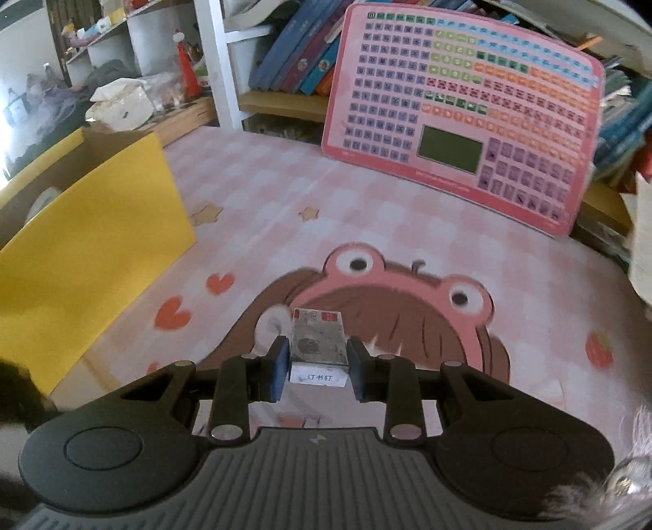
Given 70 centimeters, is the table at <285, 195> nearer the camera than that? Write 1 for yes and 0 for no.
1

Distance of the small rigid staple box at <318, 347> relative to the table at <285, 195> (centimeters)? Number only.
22.7

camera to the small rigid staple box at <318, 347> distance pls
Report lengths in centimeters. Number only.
13.0

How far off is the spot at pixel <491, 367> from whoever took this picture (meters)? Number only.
0.181

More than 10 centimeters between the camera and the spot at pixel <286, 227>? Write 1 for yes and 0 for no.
1

